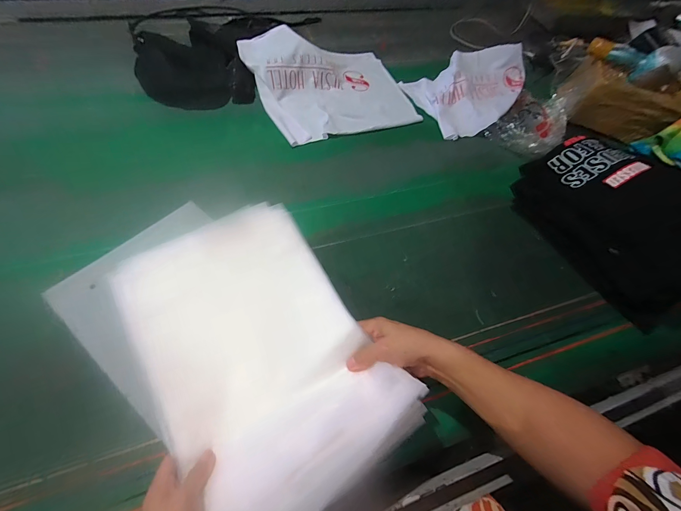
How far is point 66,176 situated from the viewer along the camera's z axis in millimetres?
591

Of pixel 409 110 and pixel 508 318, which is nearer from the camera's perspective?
pixel 508 318

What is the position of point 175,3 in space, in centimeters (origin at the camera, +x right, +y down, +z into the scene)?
(-50.2, -76.4, 92.4)

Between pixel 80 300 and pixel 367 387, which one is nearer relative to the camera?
pixel 367 387

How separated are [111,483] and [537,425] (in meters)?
0.47

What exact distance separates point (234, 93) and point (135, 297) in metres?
0.51

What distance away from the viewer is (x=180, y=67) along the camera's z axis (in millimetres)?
696

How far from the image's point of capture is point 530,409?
0.31 meters

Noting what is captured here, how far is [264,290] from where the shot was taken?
0.46 m

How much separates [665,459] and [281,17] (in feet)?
4.10

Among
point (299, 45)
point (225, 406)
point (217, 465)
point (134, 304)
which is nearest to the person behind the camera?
point (217, 465)

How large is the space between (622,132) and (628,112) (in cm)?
7.5

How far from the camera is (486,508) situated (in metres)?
0.36

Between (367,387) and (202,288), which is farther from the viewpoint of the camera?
(202,288)

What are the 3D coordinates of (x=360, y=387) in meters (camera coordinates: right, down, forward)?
(0.024, 0.160, 0.367)

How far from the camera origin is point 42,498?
33.5cm

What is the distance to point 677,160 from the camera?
56.9 cm

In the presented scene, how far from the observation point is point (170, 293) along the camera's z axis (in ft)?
1.46

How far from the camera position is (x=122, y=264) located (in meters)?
0.47

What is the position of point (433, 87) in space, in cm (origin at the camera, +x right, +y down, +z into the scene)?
(23.3, -42.3, 76.6)

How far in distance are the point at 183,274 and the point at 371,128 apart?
0.50 m

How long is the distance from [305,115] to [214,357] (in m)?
0.55

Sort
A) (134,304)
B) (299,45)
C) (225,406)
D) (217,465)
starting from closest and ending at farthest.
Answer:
1. (217,465)
2. (225,406)
3. (134,304)
4. (299,45)
